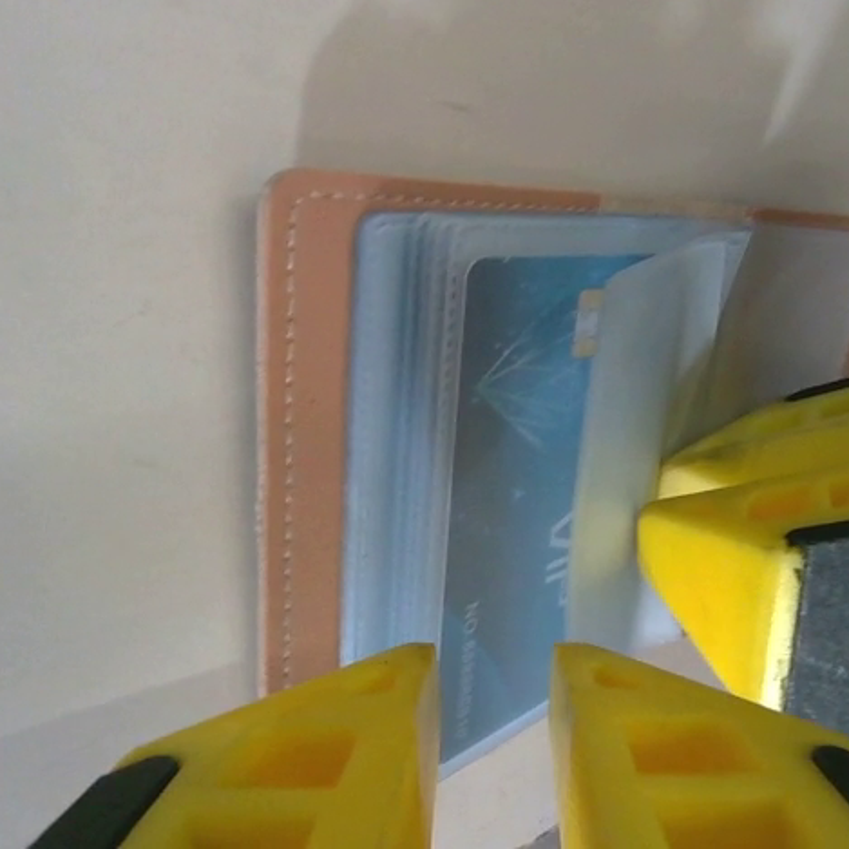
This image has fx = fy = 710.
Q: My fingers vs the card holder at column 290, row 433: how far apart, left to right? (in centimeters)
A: left by 2.8
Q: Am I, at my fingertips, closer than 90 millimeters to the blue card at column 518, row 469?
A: Yes
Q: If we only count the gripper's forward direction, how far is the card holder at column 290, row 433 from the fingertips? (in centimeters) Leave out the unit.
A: 1.9
